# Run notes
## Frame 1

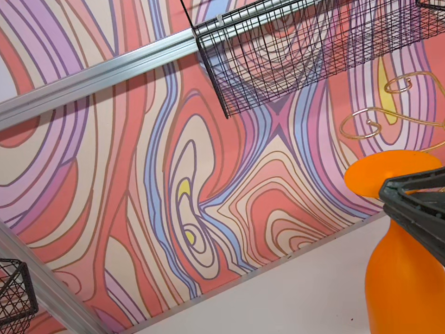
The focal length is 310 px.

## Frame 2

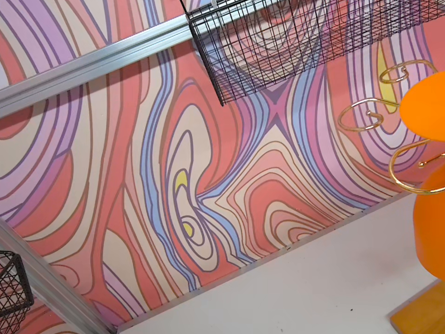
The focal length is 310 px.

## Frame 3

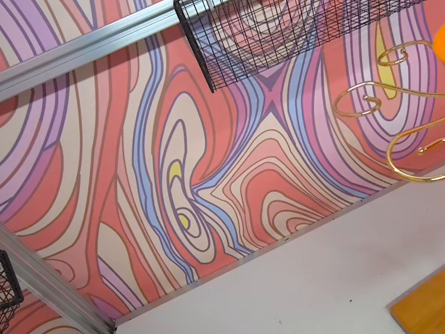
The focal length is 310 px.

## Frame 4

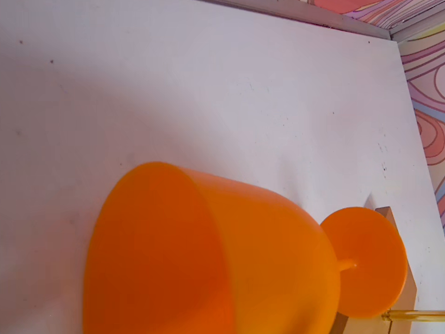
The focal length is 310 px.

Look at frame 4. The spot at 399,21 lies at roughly 647 mm from the camera.
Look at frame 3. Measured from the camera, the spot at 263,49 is 544 mm away.
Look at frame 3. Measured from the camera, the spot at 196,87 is 561 mm away.
